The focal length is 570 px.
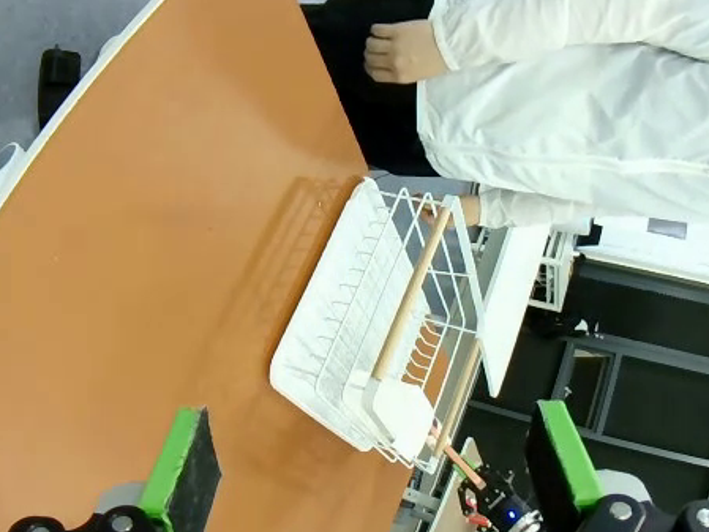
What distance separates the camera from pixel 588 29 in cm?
62.4

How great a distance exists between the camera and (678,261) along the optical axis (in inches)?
143.69

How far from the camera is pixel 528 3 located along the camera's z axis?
63.2 cm

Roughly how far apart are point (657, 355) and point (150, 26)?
3850mm

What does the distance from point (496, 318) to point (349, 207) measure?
41.83 inches

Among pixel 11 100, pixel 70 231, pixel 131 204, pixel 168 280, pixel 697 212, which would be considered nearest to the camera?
pixel 70 231

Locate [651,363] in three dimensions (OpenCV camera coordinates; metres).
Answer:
(1.995, 0.664, 3.466)

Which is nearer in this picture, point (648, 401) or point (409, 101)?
point (409, 101)

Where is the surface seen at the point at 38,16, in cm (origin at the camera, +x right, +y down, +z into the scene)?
(-60.2, -47.1, 90.1)

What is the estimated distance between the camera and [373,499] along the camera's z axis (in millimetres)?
1068

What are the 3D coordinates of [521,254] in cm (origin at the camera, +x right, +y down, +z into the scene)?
(55.1, -3.6, 183.2)

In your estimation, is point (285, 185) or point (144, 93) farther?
point (285, 185)

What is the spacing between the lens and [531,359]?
373.4 centimetres

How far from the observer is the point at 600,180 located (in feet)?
2.52

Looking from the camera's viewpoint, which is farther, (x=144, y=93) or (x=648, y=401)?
(x=648, y=401)

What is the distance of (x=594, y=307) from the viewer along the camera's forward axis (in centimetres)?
380.3

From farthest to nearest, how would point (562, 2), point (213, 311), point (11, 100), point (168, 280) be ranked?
point (11, 100)
point (562, 2)
point (213, 311)
point (168, 280)

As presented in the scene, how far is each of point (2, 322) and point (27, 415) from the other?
0.08 metres

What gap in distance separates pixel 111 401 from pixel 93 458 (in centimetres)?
5.3

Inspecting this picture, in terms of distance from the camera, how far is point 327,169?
2.259 ft

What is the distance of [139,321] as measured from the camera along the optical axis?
46.4 centimetres

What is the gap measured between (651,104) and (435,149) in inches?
13.21

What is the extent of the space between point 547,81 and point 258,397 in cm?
55.5
